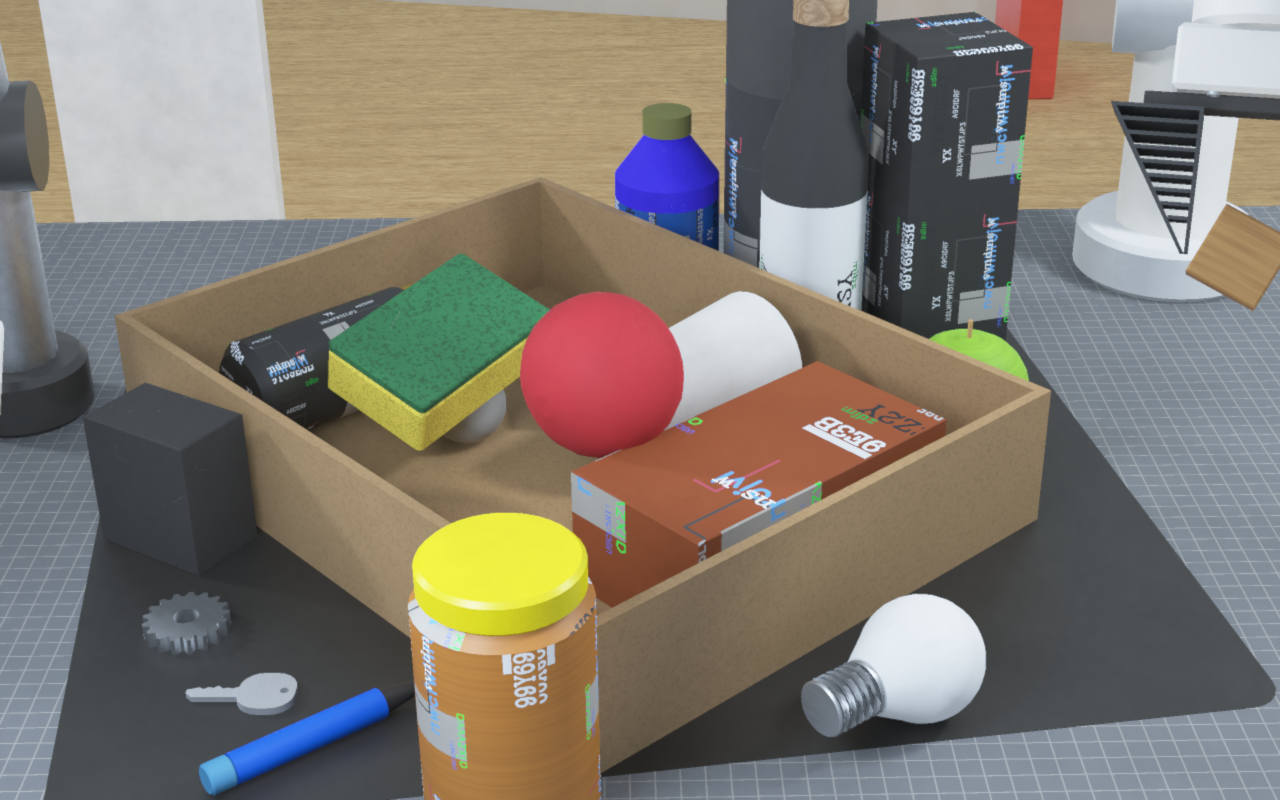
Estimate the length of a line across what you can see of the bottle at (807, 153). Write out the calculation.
True span ≈ 5.9 cm
Edges: (762, 153), (868, 155)
Apparent span = √((868 - 762)² + (155 - 153)²) = 106 px
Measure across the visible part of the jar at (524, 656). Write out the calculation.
True span ≈ 7.0 cm
Edges: (412, 659), (596, 655)
Apparent span = √((596 - 412)² + (659 - 655)²) = 184 px
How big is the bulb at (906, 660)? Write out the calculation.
True span ≈ 6.9 cm
Edges: (827, 672), (984, 649)
Apparent span = √((984 - 827)² + (672 - 649)²) = 159 px
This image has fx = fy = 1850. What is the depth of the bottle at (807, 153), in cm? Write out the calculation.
Distance from the camera = focal length × true span / apparent span = 1850 × 5.9 / 106 = 103.0 cm
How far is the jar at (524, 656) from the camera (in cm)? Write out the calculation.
Distance from the camera = focal length × true span / apparent span = 1850 × 7.0 / 184 = 70.4 cm
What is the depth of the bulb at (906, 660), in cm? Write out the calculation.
Distance from the camera = focal length × true span / apparent span = 1850 × 6.9 / 159 = 80.3 cm
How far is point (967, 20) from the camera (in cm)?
105.8
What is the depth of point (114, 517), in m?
0.935
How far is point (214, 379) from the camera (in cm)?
94.1
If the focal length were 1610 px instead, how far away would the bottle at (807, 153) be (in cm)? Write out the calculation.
Distance from the camera = focal length × true span / apparent span = 1610 × 5.9 / 106 = 89.6 cm
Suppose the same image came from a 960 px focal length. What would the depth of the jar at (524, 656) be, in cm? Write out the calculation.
Distance from the camera = focal length × true span / apparent span = 960 × 7.0 / 184 = 36.5 cm
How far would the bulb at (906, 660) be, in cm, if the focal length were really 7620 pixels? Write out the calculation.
Distance from the camera = focal length × true span / apparent span = 7620 × 6.9 / 159 = 330.7 cm
